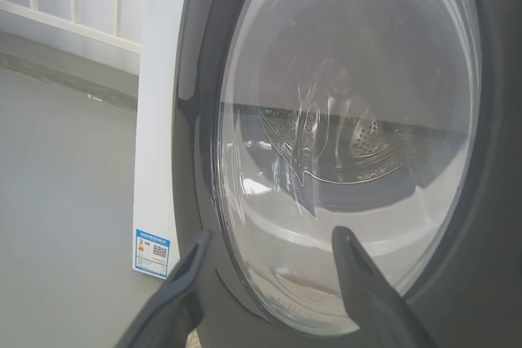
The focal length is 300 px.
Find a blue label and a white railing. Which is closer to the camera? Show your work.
Blue label: at (153, 251), depth ≈ 55.7 cm
White railing: at (35, 3), depth ≈ 109.3 cm
Comparison: 55.7 < 109.3
Answer: blue label
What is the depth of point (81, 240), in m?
0.64
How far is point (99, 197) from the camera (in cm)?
75.7
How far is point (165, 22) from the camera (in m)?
0.37
